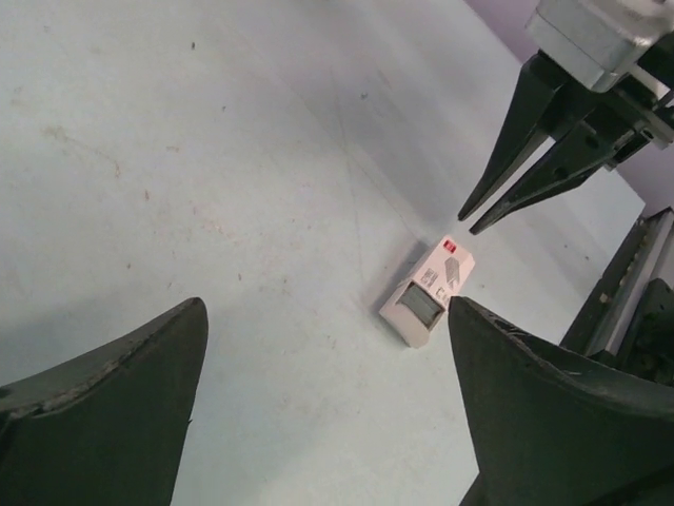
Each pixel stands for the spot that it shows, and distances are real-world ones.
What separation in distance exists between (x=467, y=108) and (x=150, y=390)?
452 millimetres

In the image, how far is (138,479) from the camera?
0.303 feet

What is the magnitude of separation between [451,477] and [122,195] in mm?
220

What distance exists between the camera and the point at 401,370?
0.835 ft

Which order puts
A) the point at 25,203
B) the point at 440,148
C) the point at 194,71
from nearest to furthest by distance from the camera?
the point at 25,203
the point at 194,71
the point at 440,148

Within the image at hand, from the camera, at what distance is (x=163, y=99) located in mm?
268

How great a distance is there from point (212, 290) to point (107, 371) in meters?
0.14

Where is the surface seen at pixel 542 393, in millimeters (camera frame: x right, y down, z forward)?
(37, 25, 80)

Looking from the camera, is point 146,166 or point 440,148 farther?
point 440,148

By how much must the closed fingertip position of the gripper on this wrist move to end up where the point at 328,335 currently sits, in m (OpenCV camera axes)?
(-0.002, 0.026, 0.092)

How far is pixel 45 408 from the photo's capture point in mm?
63

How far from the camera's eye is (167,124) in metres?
0.26

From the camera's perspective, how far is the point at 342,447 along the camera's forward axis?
21.3 centimetres

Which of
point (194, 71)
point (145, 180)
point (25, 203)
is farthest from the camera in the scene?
point (194, 71)

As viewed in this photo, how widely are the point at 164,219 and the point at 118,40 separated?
0.13 meters

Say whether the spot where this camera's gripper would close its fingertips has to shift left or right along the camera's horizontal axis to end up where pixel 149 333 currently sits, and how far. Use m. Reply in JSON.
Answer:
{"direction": "left", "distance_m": 0.042}

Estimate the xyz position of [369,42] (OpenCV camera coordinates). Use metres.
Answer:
(0.031, -0.203, 0.437)

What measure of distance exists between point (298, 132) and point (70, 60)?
0.14 meters

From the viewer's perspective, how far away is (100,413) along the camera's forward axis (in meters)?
0.08

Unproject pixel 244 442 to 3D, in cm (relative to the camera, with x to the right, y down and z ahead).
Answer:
(-3.9, 8.1, 19.2)

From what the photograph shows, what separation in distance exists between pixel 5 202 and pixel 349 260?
6.87 inches

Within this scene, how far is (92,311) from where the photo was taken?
0.19 m

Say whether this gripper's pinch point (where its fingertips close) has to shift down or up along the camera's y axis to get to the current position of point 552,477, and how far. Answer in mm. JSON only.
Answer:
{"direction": "down", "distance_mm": 20}

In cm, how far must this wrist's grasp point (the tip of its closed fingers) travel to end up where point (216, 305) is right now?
8.8

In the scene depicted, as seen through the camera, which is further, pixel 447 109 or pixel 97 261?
pixel 447 109

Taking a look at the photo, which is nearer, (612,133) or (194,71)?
(612,133)

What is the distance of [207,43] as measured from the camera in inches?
12.38
